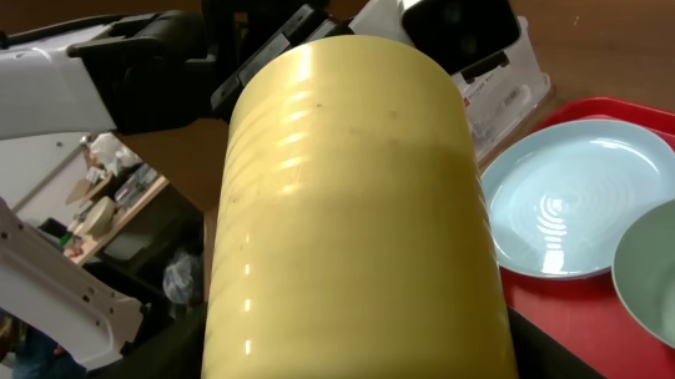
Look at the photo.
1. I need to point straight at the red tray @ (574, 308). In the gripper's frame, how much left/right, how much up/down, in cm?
17.8 cm right, 16.2 cm down
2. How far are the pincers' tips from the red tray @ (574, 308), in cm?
30.0 cm
